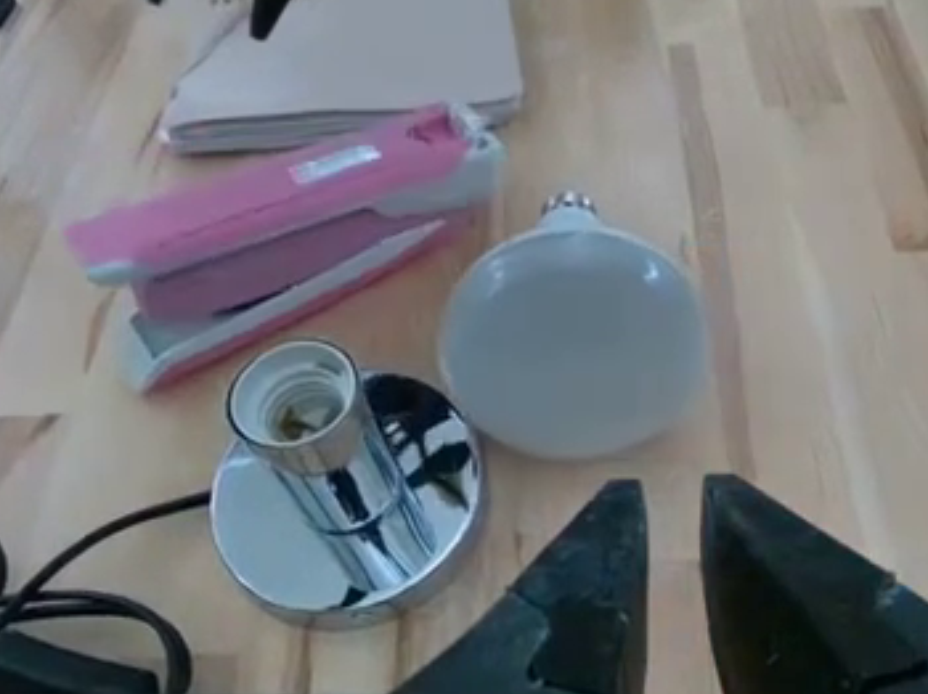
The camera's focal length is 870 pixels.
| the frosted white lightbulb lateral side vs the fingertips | left |
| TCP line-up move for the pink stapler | left 119 mm, then up 5 mm |
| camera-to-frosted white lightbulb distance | 299 mm |
